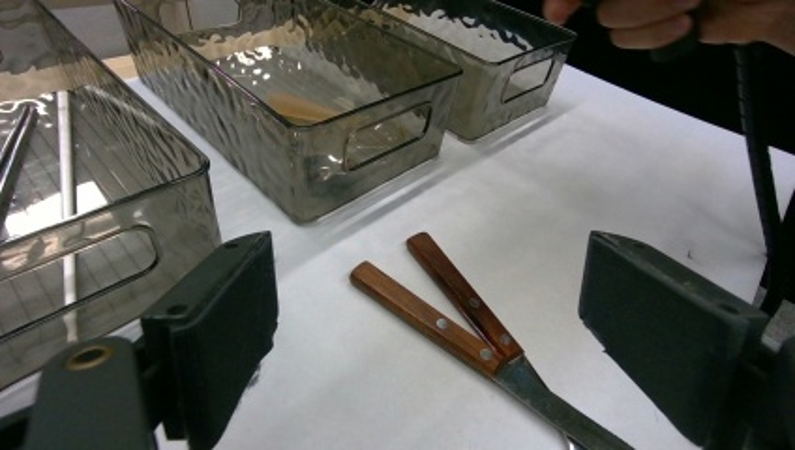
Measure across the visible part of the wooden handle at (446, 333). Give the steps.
Actual size ~ 9.5 cm
Edges: (355, 270), (496, 369)
Apparent size = sqrt((496 - 355)**2 + (369 - 270)**2) = 172 px
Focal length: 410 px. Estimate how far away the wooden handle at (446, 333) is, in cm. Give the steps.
Distance from the camera = focal length * actual size / apparent size = 410 * 9.5 / 172 = 22.6 cm
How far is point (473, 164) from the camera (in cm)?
35.4
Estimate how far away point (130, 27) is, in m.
0.335
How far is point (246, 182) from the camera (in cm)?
29.8
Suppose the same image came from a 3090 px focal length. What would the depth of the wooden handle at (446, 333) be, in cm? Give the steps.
Distance from the camera = focal length * actual size / apparent size = 3090 * 9.5 / 172 = 170.7 cm
